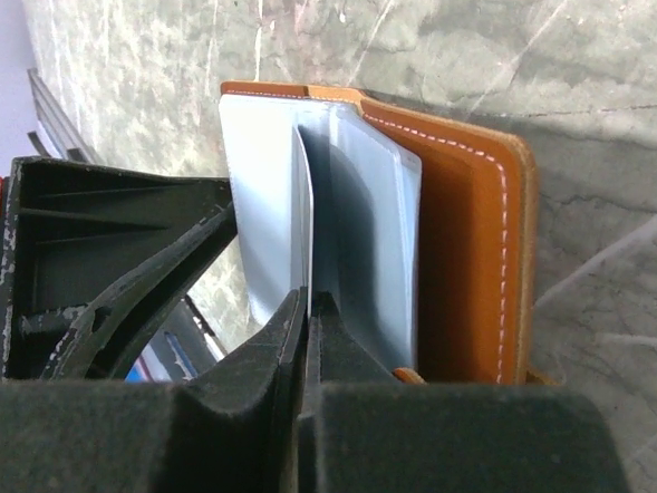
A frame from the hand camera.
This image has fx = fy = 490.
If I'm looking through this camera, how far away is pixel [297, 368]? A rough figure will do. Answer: That's 9 centimetres.
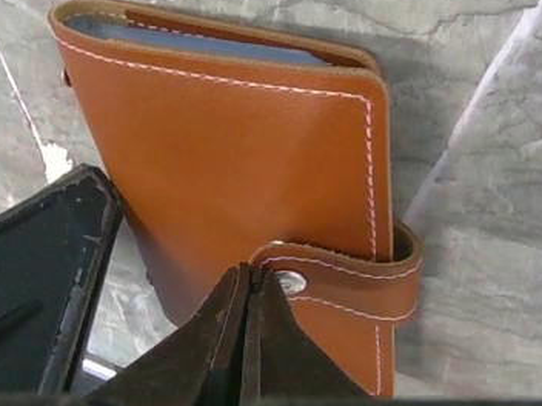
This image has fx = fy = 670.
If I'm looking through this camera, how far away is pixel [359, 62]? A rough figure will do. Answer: That's 12 centimetres.
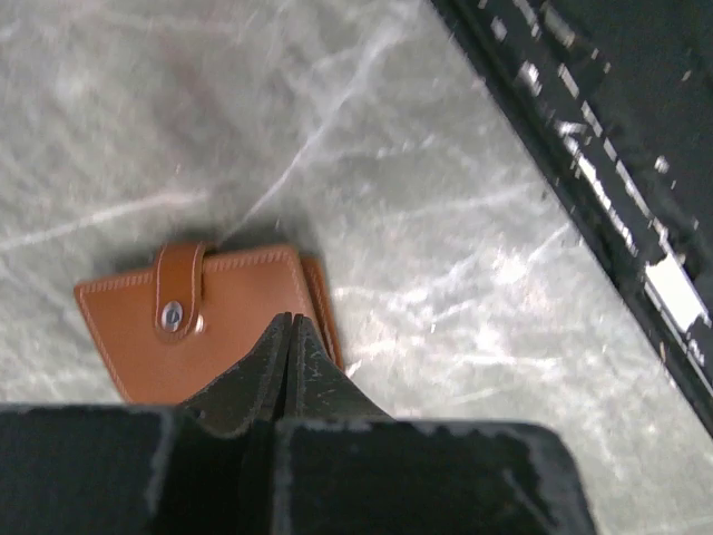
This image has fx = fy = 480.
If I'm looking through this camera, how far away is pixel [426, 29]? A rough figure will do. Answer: That's 16 centimetres.
